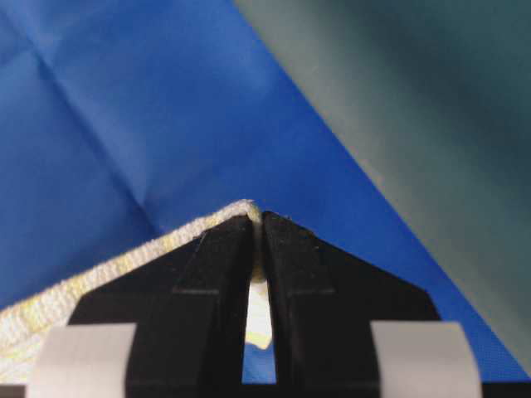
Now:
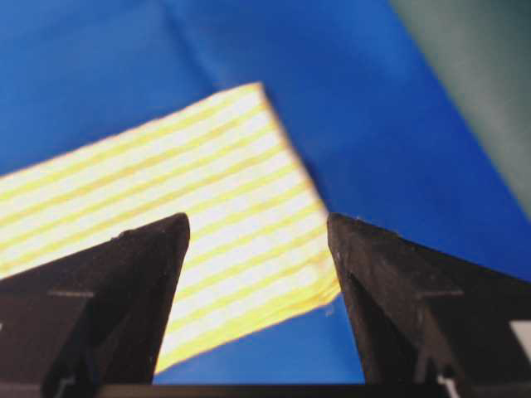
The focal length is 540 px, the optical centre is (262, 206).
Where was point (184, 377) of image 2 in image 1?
out of view
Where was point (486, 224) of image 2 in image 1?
[344, 218]
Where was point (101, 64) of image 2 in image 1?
out of view
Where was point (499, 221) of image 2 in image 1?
[356, 213]
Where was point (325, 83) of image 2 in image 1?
[178, 108]
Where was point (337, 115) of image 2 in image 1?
[192, 138]
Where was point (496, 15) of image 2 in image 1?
[327, 17]
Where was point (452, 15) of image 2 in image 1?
[287, 24]
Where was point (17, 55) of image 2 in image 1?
out of view
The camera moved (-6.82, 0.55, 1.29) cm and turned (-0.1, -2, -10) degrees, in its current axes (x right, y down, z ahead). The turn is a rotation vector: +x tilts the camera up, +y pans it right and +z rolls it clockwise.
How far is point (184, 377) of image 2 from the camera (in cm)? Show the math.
Match in image 1: out of view, so can't triangulate
Depth by eye ~ 27.2 cm
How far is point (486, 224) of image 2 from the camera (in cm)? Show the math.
Match in image 1: (344, 218)
Lens distortion: small
With the camera's turn undone = (344, 218) rotated by (0.1, 2, 10) degrees = (360, 233)
Parallax in x = 360 - 486 = -126 px
Pixels from centre = 360 - 262 = 98 px
Depth = (focal length * move right - pixels from centre * move ahead) / parallax = (540 * (-6.82) - 98 * 1.29) / (-126) = (-3682.8 - 126.42) / (-126) = -3809.22 / (-126) = 30.2 cm
